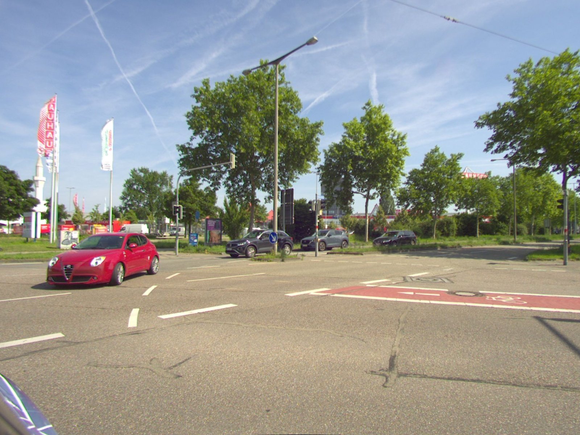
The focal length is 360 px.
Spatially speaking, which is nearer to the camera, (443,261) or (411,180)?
(443,261)

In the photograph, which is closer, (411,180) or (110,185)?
(110,185)

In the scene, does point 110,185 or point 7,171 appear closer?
point 110,185

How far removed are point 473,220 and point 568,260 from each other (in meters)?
55.5

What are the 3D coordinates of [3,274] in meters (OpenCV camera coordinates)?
(-9.80, 1.91, 12.75)

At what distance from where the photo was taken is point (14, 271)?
46.2ft

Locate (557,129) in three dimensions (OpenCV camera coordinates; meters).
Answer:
(14.76, -4.69, 19.43)

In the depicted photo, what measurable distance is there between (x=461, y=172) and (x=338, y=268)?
125 ft

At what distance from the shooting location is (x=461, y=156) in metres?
46.5

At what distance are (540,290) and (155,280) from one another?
10.6 meters

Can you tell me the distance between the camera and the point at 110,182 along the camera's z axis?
35590 mm

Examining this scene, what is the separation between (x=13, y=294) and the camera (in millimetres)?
8675

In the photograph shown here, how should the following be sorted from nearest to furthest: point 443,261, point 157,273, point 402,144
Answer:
point 157,273
point 443,261
point 402,144

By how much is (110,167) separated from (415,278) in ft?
108

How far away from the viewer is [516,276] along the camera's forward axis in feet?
39.7

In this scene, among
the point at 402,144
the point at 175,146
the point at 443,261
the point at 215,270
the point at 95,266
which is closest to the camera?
the point at 95,266

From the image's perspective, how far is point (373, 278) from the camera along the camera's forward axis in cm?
1160

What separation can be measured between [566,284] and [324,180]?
29.9 metres

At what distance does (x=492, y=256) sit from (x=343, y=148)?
17.8 metres

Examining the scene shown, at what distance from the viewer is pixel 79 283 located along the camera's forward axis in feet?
32.8

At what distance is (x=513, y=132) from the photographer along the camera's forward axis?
24016 millimetres

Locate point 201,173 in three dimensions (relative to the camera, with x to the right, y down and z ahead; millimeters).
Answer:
(-6375, -3104, 26463)

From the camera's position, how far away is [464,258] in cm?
2005
